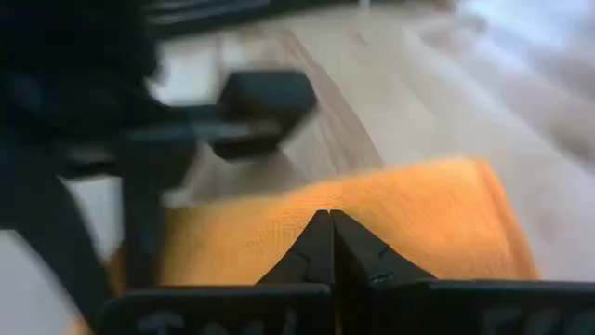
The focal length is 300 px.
the orange cloth at pixel (432, 206) distance (gripper tips)	4.0 cm
